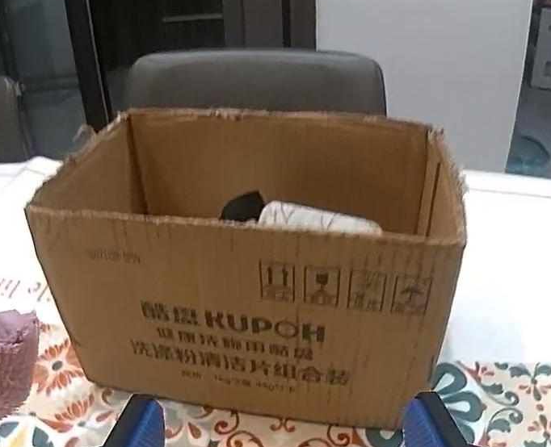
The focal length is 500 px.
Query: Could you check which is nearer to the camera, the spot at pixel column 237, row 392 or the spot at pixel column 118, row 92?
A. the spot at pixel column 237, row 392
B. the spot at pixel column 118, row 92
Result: A. the spot at pixel column 237, row 392
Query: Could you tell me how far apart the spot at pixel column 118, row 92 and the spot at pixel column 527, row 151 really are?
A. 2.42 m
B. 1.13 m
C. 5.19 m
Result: A. 2.42 m
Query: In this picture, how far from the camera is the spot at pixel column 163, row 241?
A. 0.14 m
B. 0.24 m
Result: B. 0.24 m
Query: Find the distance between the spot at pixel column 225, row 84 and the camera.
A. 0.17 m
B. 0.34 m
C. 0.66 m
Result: C. 0.66 m
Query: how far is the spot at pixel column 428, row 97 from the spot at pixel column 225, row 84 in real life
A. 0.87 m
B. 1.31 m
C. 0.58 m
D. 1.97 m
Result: A. 0.87 m
